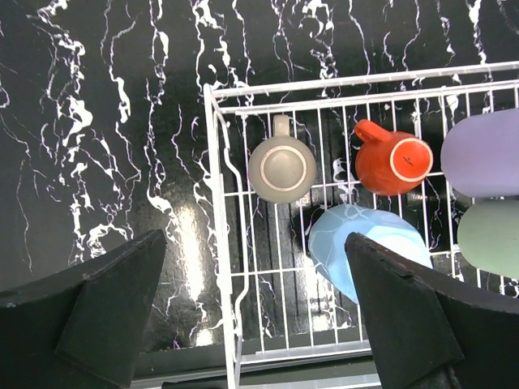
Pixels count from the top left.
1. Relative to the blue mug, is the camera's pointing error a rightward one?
no
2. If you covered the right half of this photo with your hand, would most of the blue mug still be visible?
no
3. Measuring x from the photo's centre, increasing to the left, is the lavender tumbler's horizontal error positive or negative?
negative
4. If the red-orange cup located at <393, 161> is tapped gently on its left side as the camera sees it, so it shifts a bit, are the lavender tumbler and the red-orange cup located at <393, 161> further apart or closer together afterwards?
closer together
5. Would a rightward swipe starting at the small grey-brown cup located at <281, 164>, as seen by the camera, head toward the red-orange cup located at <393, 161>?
yes
